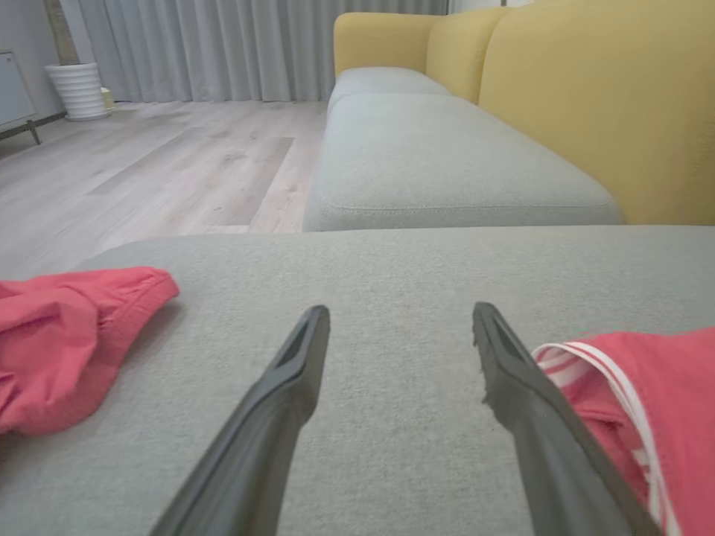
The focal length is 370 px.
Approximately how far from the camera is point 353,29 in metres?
2.480

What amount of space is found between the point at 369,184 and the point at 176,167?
5.116ft

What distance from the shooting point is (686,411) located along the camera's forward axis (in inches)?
5.85

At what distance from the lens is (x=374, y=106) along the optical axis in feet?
3.810

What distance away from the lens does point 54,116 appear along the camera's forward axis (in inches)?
111.01

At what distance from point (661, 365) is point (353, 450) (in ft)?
0.551

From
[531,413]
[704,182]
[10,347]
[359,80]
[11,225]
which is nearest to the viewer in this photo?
[531,413]

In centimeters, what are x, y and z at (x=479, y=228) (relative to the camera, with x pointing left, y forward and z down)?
(-15.0, 43.7, -4.8)

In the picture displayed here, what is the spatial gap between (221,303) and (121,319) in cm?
7.2

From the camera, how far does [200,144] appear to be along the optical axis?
2.215 meters

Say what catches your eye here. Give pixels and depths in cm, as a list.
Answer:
- yellow backrest (666, 105): 54.0 cm

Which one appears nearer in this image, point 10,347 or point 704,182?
point 10,347

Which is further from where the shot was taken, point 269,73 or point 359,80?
point 269,73

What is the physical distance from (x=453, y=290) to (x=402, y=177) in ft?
1.207

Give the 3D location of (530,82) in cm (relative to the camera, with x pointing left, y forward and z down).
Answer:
(-49.9, 101.5, -54.0)

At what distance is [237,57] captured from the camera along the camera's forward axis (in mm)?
3347

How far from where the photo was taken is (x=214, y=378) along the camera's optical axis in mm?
241

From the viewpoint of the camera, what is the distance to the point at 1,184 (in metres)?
1.712
